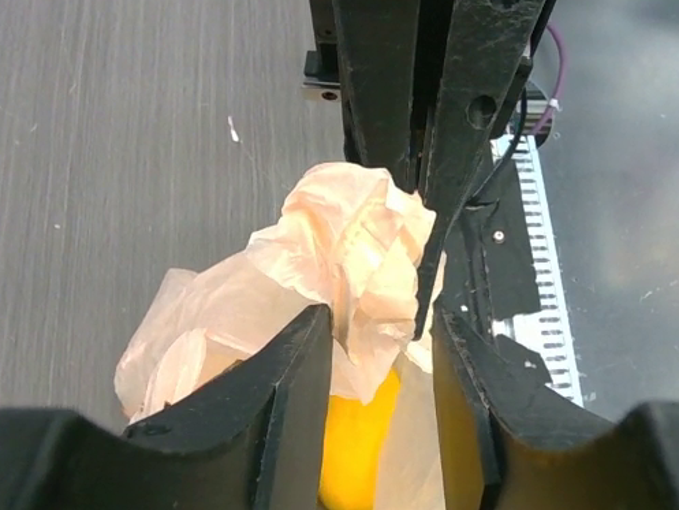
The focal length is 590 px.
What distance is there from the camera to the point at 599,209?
1.736 ft

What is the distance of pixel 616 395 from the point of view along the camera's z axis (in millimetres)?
474

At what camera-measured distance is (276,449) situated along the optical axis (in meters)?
0.07

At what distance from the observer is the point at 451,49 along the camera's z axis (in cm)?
14.8

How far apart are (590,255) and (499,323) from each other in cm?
11.1

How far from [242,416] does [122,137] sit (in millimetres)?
497

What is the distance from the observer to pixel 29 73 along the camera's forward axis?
1.783ft

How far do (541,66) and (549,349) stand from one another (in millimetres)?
287

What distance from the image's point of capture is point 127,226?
0.50 meters

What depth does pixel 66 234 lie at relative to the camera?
497mm

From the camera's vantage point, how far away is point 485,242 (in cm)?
51.1

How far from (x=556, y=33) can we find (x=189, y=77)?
0.37m

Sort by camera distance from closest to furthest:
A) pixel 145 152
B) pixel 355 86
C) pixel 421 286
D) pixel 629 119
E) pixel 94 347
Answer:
pixel 355 86 < pixel 421 286 < pixel 94 347 < pixel 145 152 < pixel 629 119

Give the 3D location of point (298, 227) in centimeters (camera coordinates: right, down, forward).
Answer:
(-0.9, -0.7, 14.3)

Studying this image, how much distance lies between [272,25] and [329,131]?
129 mm

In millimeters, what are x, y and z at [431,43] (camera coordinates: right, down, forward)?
(24, -55, 152)

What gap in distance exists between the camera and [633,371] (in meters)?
0.48

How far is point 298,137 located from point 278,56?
0.294 feet

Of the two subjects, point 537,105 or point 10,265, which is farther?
point 537,105

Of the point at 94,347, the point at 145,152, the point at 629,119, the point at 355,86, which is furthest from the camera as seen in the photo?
the point at 629,119

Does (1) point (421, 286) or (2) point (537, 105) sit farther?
(2) point (537, 105)

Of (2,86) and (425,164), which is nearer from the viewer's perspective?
(425,164)

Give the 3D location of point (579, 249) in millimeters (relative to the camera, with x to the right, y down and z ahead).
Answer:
(217, -5, 515)
